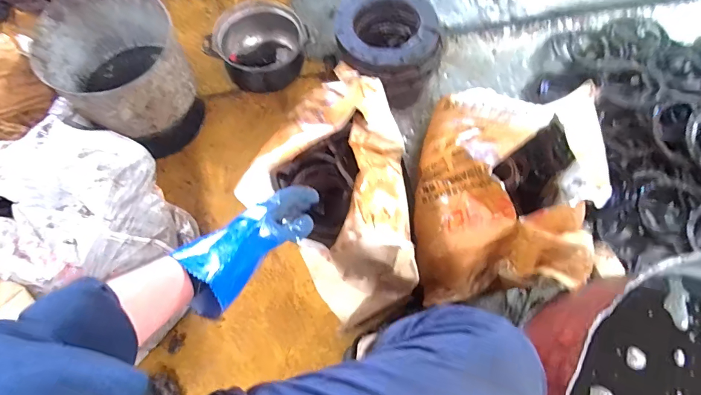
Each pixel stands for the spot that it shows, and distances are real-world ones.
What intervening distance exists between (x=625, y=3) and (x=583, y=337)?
3.500 feet

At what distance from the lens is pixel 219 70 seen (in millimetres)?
1073

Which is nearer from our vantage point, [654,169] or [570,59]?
[654,169]

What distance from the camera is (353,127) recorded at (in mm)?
748

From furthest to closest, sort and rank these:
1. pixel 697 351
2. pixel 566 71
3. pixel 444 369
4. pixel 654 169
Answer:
pixel 566 71 > pixel 654 169 > pixel 697 351 > pixel 444 369

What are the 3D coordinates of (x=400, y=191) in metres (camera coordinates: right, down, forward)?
(0.093, -0.012, 0.729)

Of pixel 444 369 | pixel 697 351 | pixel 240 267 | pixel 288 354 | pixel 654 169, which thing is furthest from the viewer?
pixel 654 169

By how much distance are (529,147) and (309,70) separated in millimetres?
583

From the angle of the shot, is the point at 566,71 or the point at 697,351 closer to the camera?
the point at 697,351

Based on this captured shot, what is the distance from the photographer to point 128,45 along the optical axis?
33.83 inches

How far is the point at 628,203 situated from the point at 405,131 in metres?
0.511

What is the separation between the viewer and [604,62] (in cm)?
103.6

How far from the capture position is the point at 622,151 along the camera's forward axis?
922 mm

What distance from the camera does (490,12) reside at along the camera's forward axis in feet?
3.739

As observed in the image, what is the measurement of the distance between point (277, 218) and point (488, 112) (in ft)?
1.856

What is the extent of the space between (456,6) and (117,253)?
108.0 centimetres

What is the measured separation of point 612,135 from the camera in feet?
3.121

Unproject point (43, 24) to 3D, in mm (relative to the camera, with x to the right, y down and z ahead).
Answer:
(-569, -320, 697)

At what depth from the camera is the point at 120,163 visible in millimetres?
774

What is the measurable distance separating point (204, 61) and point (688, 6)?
1.352 meters

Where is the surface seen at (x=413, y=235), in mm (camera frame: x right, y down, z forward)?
(133, 80, 828)

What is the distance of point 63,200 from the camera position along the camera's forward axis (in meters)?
0.695
